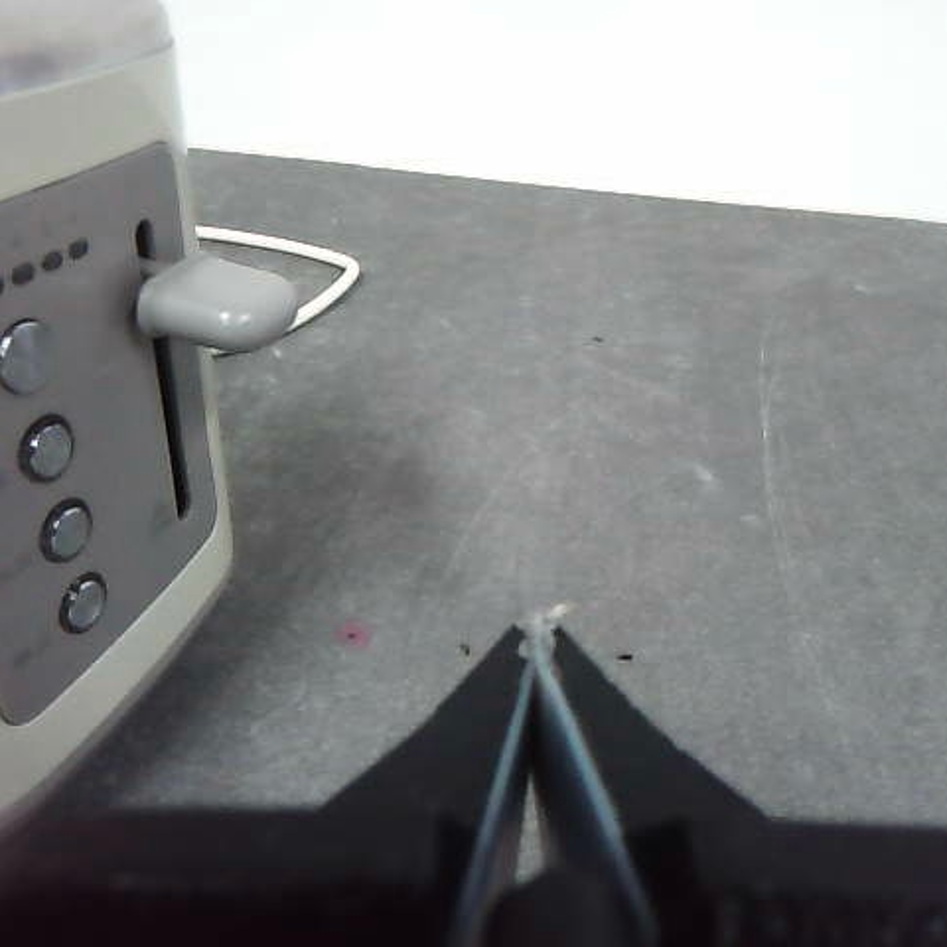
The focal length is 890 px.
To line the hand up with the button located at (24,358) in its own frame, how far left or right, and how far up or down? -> Left: 99 mm, up: 31 mm.
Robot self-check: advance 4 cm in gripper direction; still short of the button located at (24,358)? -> Yep.
